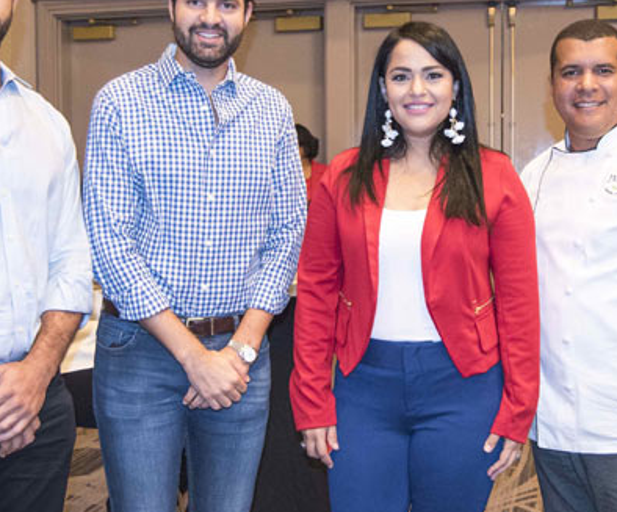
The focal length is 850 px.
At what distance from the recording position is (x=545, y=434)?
6.42 feet

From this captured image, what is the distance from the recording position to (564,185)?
199 cm

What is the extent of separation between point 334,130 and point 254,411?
4.40m

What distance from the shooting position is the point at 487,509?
362cm

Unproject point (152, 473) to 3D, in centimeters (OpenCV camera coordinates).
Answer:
(-34, 48, 186)

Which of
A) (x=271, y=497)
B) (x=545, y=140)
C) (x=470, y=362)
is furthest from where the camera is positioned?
(x=545, y=140)

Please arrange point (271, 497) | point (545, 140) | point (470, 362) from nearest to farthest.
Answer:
point (470, 362) < point (271, 497) < point (545, 140)

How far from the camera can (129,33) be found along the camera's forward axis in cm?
662

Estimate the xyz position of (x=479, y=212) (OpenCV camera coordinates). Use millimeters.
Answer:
(370, -95, 1847)

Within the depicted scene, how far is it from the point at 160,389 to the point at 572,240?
0.98 meters

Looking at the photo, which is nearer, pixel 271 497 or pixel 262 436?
pixel 262 436

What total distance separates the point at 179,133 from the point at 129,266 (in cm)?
33

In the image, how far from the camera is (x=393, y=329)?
6.12ft

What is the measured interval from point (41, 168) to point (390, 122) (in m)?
0.80

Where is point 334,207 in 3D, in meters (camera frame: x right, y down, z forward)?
(0.06, -0.11, 1.95)

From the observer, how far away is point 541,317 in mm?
1968

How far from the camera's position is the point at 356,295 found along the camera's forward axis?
1.90m

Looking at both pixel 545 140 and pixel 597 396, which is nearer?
pixel 597 396

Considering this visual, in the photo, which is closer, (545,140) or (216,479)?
(216,479)

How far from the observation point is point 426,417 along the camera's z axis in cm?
185

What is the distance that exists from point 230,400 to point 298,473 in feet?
4.06

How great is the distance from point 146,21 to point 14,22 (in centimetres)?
98

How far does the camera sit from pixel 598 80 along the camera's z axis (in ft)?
6.43
